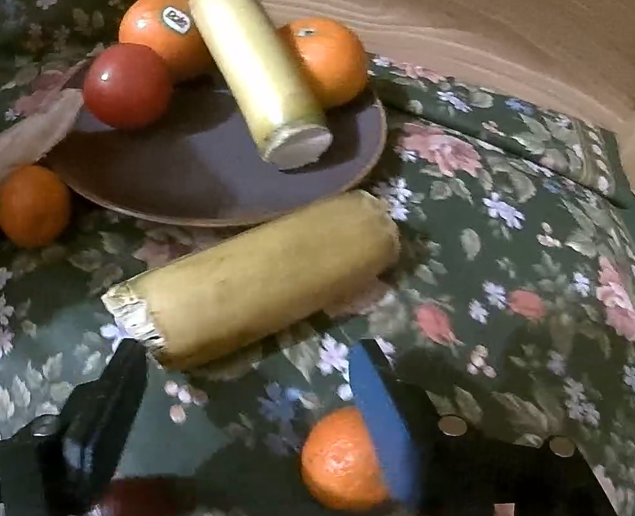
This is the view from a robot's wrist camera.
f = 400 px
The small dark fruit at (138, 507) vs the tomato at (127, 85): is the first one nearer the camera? yes
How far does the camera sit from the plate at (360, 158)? 0.20 m
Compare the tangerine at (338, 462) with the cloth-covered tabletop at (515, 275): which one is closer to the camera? the tangerine
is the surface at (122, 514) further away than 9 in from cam no
